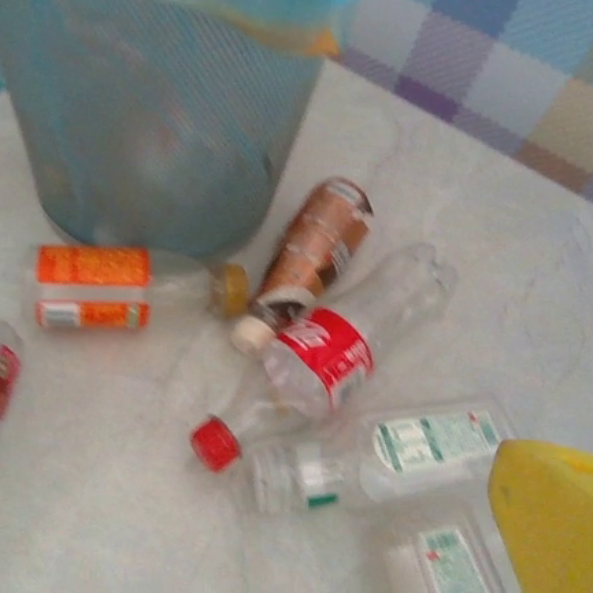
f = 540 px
Q1. To close up the packing gap between the gripper and the orange bottle at 95,286, which direction should the orange bottle at 95,286 be pushed, as seen from the camera, right or left?
A) right
B) left
A1. A

Q2. After flipping this image so top swaps with bottom, is the orange bottle at 95,286 on the left or right?
A) right
B) left
A2. B

